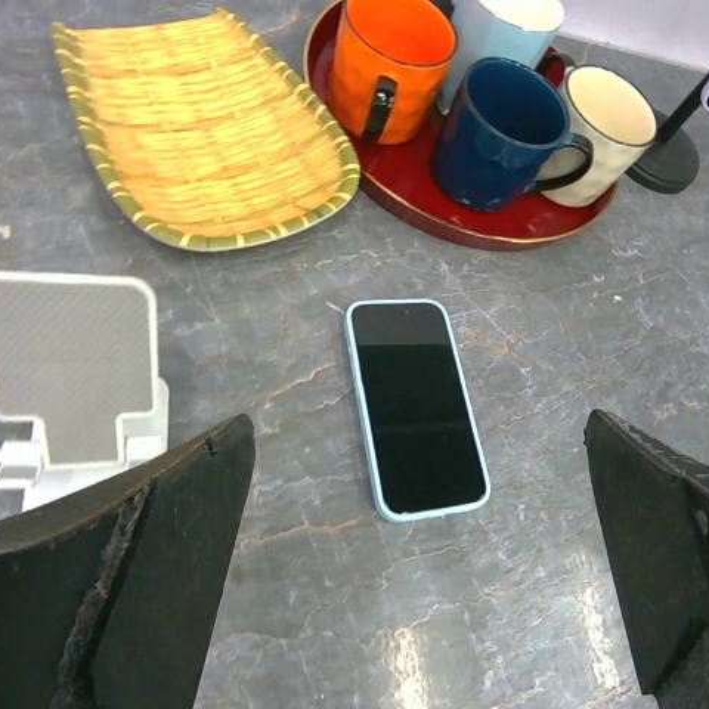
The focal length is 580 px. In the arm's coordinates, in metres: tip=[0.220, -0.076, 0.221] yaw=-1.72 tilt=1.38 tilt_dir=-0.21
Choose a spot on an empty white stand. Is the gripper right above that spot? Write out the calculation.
Empty white stand: at (64, 370)
Spot straight below the gripper: (300, 559)
Gap right in the picture ≈ -0.118 m
Gap up in the picture ≈ 0.055 m
Picture right, in the arm's axes = (cos(yaw), sin(yaw)) = (cos(-1.72), sin(-1.72)) = (-0.149, -0.989)
Picture up, in the arm's axes = (-sin(yaw), cos(yaw)) = (0.989, -0.149)
Move = gap right * picture right + gap up * picture up = -0.118 * (-0.149, -0.989) + 0.055 * (0.989, -0.149) = (0.072, 0.109) m
Goal = tip + move = (0.220, -0.076) + (0.072, 0.109) = (0.292, 0.033) m
Distance to move = sqrt(0.072^2 + 0.109^2) = 0.131 m
Lined up (within 0.02 m)? 0.131 >= 0.02, so no
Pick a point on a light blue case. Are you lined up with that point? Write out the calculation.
Light blue case: at (415, 406)
Spot straight below the gripper: (300, 559)
Gap right in the picture ≈ 0.063 m
Gap up in the picture ≈ 0.097 m
Picture right, in the arm's axes = (cos(yaw), sin(yaw)) = (cos(-1.72), sin(-1.72)) = (-0.149, -0.989)
Picture up, in the arm's axes = (-sin(yaw), cos(yaw)) = (0.989, -0.149)
Move = gap right * picture right + gap up * picture up = 0.063 * (-0.149, -0.989) + 0.097 * (0.989, -0.149) = (0.087, -0.077) m
Goal = tip + move = (0.220, -0.076) + (0.087, -0.077) = (0.307, -0.153) m
Distance to move = sqrt(0.087^2 + (-0.077)^2) = 0.116 m
Lined up (within 0.02 m)? 0.116 >= 0.02, so no
